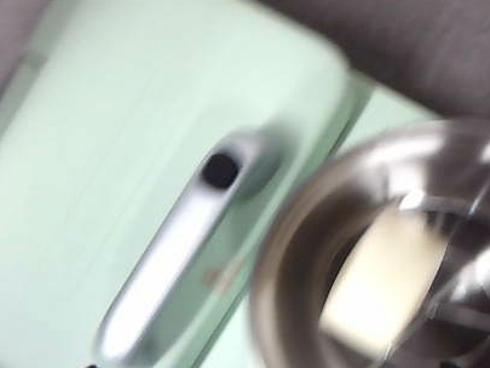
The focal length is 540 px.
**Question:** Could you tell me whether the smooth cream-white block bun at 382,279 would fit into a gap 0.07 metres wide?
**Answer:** yes

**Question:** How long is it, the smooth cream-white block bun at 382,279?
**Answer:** I make the smooth cream-white block bun at 382,279 about 6.5 centimetres.

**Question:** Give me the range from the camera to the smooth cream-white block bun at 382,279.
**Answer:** 23.1 centimetres, roughly.

